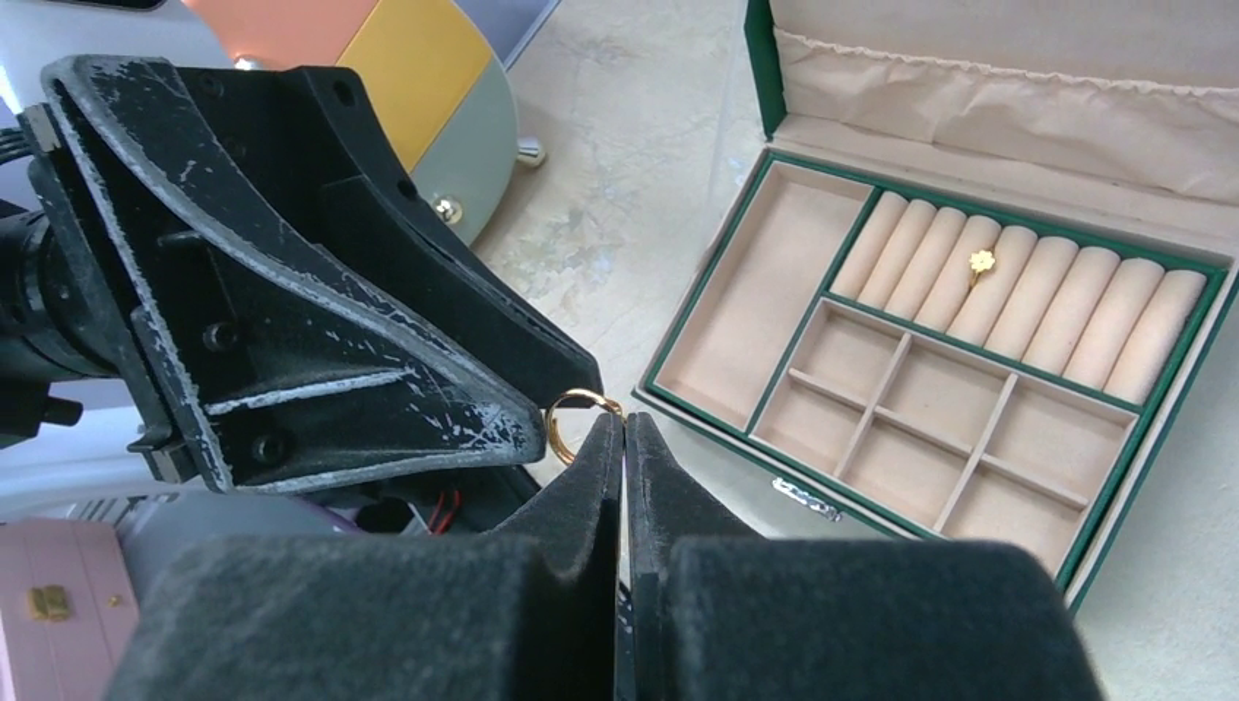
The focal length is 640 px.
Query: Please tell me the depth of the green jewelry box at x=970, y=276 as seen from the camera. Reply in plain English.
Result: Close to 300 mm.
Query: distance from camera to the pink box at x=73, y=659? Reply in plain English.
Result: Depth: 527 mm.
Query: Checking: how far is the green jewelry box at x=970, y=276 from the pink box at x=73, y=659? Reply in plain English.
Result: Somewhere around 730 mm.
